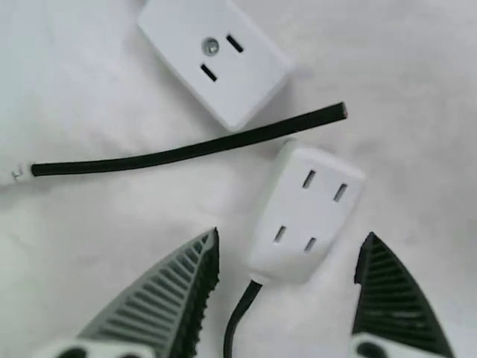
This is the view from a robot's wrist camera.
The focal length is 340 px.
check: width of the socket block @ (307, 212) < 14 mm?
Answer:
No.
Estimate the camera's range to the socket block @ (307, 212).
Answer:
Around 128 mm.
